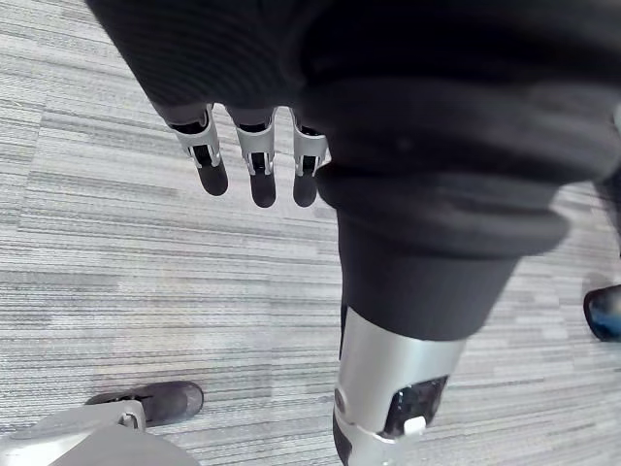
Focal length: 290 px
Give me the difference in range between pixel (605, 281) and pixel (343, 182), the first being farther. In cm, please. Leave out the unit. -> 104.3
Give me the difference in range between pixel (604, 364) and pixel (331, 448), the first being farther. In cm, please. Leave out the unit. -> 38.7
